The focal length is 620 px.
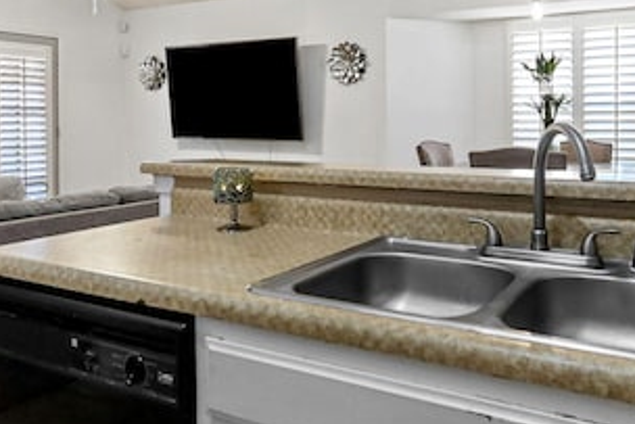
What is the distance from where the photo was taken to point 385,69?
5.23 meters

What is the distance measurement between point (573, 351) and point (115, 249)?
1027 millimetres

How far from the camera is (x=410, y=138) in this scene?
538cm

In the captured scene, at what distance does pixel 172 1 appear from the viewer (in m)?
6.42

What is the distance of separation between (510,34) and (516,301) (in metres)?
4.80

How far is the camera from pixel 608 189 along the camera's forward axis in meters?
1.27

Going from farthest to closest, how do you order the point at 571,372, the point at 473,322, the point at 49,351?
the point at 49,351
the point at 473,322
the point at 571,372

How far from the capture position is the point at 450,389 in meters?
0.90

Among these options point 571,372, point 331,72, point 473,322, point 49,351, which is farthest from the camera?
point 331,72

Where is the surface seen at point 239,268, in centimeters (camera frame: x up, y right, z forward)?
(-11, -15, 129)

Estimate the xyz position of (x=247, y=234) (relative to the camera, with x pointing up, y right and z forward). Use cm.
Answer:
(-5, -18, 164)

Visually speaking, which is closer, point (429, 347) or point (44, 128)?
point (429, 347)

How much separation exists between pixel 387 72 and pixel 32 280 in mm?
4255

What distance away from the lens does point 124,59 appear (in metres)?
6.93

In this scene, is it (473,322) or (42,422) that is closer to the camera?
(473,322)

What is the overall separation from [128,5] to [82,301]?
616 centimetres

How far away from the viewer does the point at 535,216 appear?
131 cm

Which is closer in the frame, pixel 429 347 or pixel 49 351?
pixel 429 347

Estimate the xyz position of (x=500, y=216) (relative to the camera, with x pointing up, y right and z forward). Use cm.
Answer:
(0, 43, 143)

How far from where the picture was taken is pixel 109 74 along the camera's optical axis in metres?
6.81

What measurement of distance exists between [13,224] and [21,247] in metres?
1.39

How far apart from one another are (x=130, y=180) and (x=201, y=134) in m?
1.27

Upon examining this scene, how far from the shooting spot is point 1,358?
1.45m
